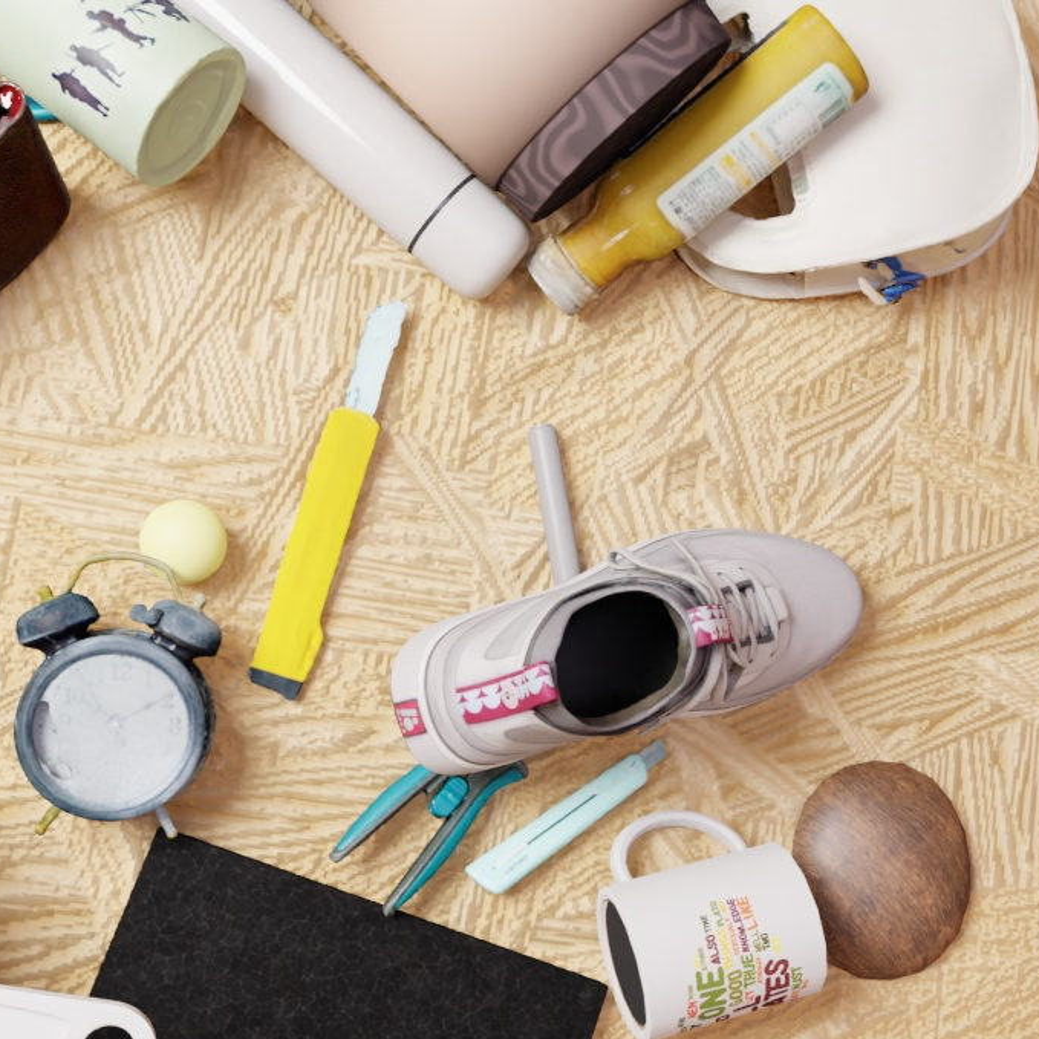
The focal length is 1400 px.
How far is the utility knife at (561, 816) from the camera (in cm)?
70.4
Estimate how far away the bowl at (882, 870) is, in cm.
73.1
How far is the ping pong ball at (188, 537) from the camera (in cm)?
66.3
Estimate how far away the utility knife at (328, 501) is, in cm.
69.3
